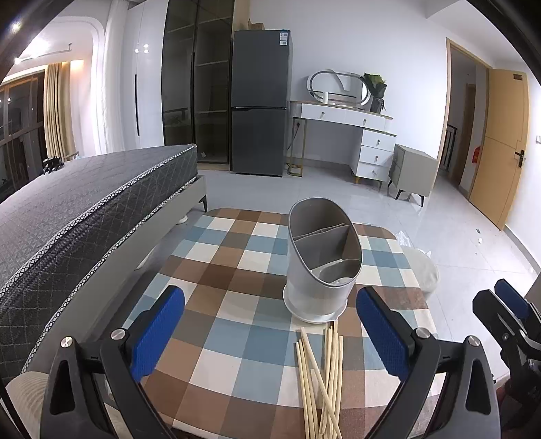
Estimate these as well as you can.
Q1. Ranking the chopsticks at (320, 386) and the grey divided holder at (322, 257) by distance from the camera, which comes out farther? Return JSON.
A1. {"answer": "grey divided holder"}

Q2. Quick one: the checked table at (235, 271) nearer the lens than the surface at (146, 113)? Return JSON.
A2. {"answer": true}

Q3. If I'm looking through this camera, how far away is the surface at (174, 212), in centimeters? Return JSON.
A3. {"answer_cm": 96.2}

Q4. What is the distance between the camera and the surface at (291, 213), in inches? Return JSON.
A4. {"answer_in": 11.5}

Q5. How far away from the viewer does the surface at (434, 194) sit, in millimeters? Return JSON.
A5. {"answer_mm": 1988}

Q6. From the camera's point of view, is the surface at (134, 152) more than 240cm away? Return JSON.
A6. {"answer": false}

